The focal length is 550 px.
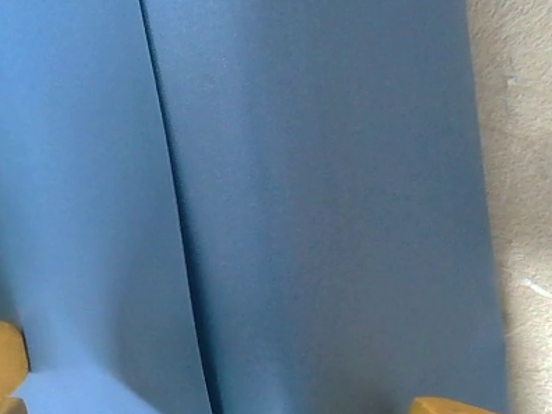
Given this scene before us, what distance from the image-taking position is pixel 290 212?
0.254ft

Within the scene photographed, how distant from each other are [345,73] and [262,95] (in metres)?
0.015

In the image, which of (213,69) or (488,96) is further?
(488,96)

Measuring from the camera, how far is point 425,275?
0.328 ft

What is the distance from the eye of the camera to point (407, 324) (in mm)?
96

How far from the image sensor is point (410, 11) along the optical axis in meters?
0.094

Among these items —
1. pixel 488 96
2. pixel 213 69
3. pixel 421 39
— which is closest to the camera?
pixel 213 69

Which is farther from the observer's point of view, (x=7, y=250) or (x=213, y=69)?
(x=7, y=250)

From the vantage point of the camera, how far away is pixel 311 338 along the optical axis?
8.1 centimetres

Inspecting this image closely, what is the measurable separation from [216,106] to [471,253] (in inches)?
2.50

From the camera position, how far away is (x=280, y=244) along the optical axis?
0.078 m

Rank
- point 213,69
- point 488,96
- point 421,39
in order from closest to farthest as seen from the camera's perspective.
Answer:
point 213,69 → point 421,39 → point 488,96

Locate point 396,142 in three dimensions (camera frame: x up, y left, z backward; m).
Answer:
(0.010, -0.019, -0.092)

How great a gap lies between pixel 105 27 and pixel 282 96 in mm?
32

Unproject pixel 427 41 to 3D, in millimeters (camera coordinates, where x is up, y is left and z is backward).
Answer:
(28, -26, -98)

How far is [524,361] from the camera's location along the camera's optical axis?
128mm

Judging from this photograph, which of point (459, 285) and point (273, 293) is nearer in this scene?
point (273, 293)

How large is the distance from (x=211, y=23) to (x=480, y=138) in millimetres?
64

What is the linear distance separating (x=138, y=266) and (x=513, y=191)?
7.9 cm

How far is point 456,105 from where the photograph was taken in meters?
0.106

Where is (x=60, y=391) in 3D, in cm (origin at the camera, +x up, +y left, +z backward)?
(-4.2, 5.0, -12.0)

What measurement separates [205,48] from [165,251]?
0.108 ft

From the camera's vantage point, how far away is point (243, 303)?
80 millimetres
